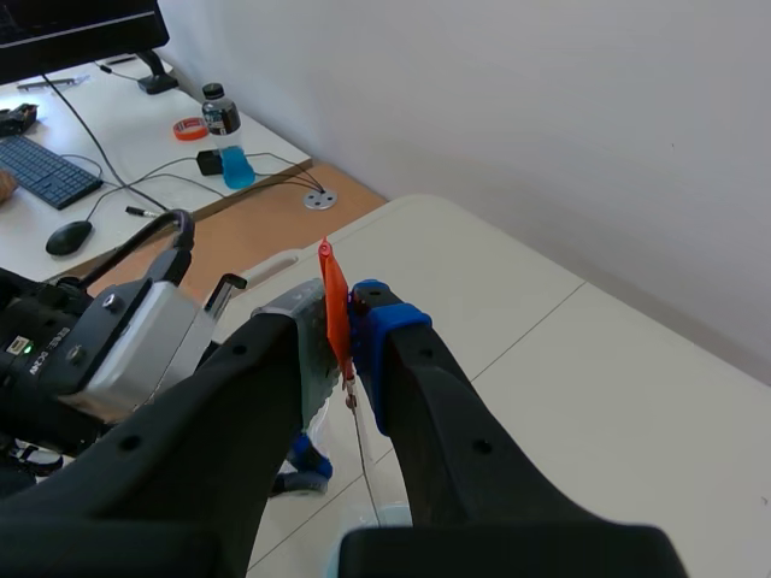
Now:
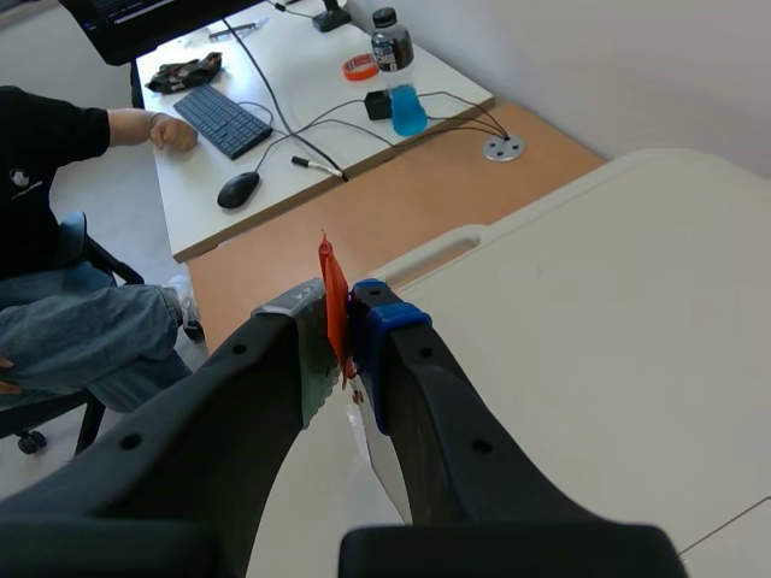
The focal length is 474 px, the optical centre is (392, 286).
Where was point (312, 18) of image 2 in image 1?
[138, 81]
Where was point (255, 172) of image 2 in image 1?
[87, 221]
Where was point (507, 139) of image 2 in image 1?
[323, 192]
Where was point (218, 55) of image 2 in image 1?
[33, 107]
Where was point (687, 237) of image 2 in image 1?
[431, 250]
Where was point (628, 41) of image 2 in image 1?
[400, 123]
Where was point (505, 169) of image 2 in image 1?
[321, 215]
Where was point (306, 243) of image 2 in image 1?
hidden
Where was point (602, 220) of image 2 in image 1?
[381, 242]
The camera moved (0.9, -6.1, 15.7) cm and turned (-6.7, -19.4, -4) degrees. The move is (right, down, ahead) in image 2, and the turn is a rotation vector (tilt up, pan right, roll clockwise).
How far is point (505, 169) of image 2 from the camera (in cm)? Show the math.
Match in image 1: (321, 215)
Lens distortion: small
Without the rotation = (321, 215) rotated by (6.7, 19.4, 4) degrees = (491, 156)
Parallax in x = 491 - 505 = -14 px
Pixels from centre = 491 - 392 = 99 px
Depth = (focal length * move right - pixels from centre * move ahead) / parallax = (474 * 0.9 - 99 * 15.7) / (-14) = (426.6 - 1554.3) / (-14) = -1127.7 / (-14) = 80.5 cm
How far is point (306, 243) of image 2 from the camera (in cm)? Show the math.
Match in image 1: hidden, so can't triangulate
Depth by eye ≈ 80.6 cm
